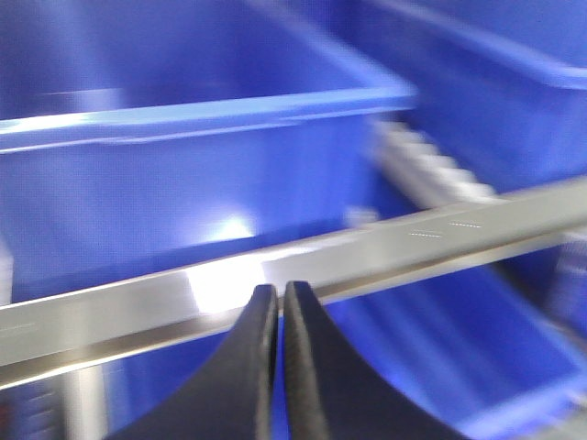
[request] Between the surface at column 524, row 82 and the surface at column 131, row 276, which is nearer the lens?
[reply] surface at column 131, row 276
[request] Order the surface at column 326, row 357 and the surface at column 414, row 71 by distance to the camera: which is closest?
[reply] surface at column 326, row 357
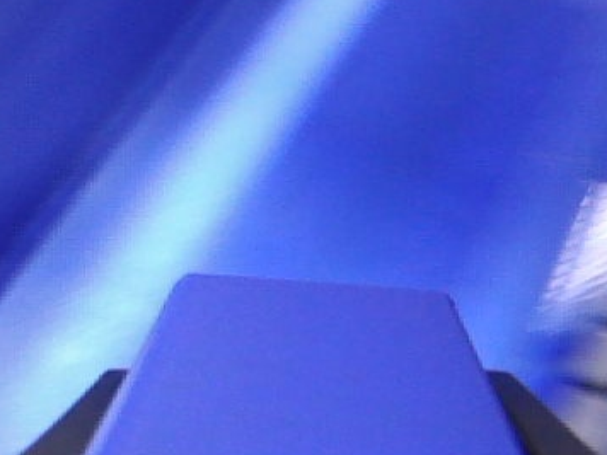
[request] Between the surface at column 461, row 304 and the surface at column 36, row 210, which is nearer the lens?
[reply] surface at column 461, row 304
